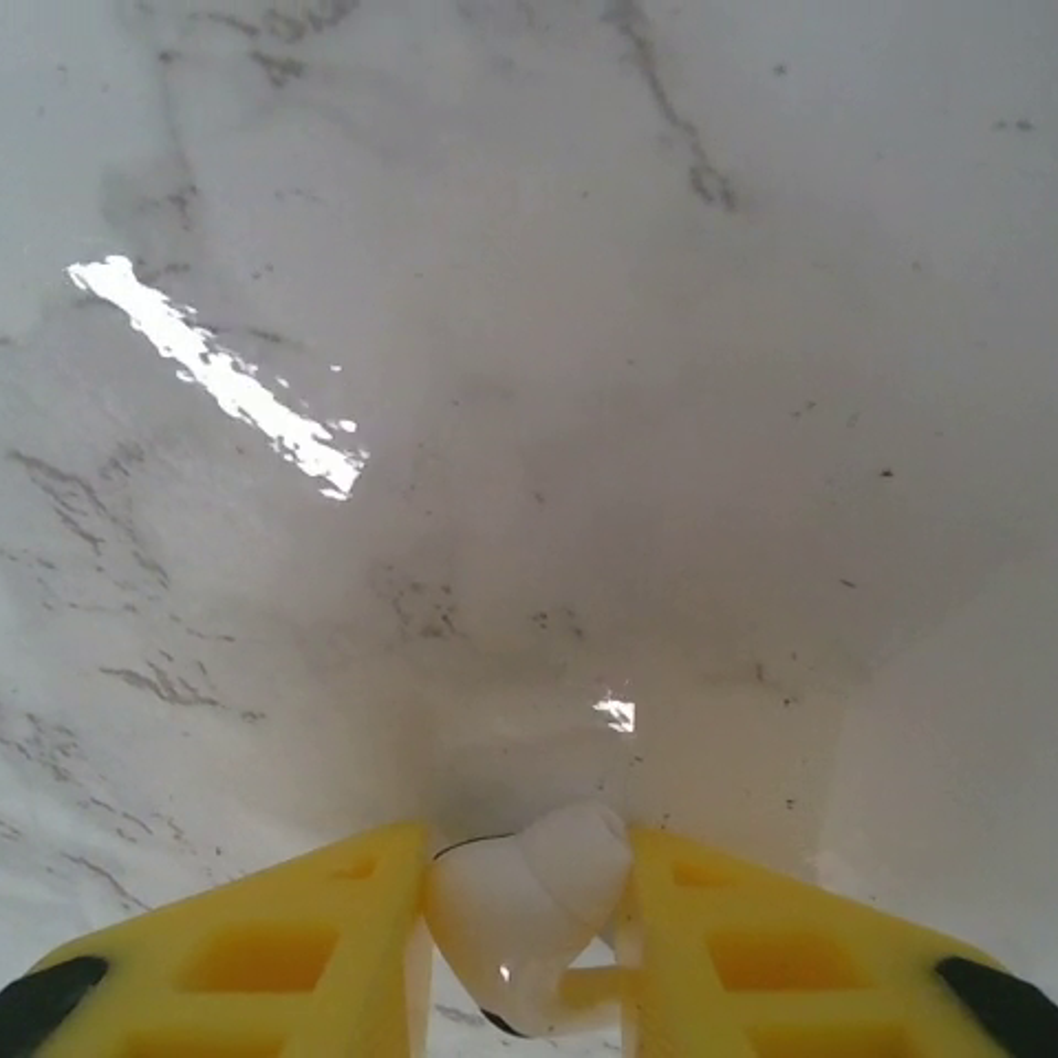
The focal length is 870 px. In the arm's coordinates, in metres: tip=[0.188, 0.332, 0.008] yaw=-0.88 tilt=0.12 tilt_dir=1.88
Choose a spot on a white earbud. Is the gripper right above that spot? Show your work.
White earbud: pixel (530, 893)
Where the gripper would land: (524, 866)
Gap right in the picture ≈ 0.001 m
Gap up in the picture ≈ 0.004 m
Picture right, in the arm's axes = (cos(yaw), sin(yaw)) = (cos(-0.88), sin(-0.88)) = (0.637, -0.771)
Picture up, in the arm's axes = (-sin(yaw), cos(yaw)) = (0.771, 0.637)
Move = gap right · picture right + gap up · picture up = 0.001 · (0.637, -0.771) + 0.004 · (0.771, 0.637) = (0.004, 0.002) m
Target = tip + move = (0.188, 0.332) + (0.004, 0.002) = (0.192, 0.334) m
Distance to move = √(0.004² + 0.002²) = 0.004 m
Lined up (within 0.02 m)? 0.004 < 0.02, so yes
